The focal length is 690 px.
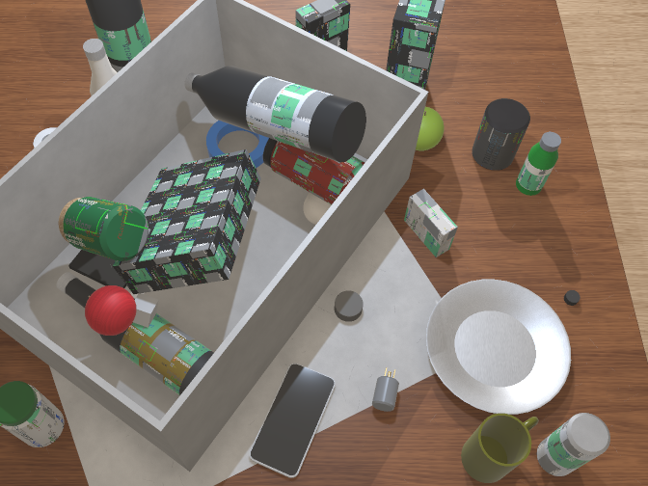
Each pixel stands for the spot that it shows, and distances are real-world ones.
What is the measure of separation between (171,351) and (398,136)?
0.444m

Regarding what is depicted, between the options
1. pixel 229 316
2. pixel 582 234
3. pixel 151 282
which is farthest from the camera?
pixel 582 234

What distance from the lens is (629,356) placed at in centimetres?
104.7

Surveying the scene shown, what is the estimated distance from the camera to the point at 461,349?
104.0 centimetres

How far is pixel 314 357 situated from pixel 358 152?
385 millimetres

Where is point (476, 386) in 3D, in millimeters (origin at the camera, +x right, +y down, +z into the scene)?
(223, 209, 1009)

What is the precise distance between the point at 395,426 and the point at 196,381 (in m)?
0.337

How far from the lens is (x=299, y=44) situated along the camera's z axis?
1083 mm

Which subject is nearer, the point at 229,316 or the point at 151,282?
the point at 151,282

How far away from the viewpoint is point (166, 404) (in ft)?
3.240

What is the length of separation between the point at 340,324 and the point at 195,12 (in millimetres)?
547

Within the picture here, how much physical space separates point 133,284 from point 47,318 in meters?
0.196

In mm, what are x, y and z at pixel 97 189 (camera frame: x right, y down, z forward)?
(-368, -87, 1105)

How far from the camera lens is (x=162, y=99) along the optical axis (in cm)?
113.4

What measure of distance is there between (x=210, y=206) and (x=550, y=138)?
54.4 centimetres

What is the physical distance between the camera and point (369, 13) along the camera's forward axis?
1.398 metres

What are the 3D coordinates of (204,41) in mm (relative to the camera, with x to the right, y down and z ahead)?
(-202, -340, 1156)

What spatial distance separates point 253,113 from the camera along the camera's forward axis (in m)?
1.005

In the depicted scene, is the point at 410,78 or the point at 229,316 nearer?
the point at 229,316

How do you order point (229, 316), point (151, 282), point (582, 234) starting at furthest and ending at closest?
point (582, 234), point (229, 316), point (151, 282)

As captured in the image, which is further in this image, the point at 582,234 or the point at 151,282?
the point at 582,234

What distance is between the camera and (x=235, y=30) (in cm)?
115.2

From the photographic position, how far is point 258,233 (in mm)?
1133
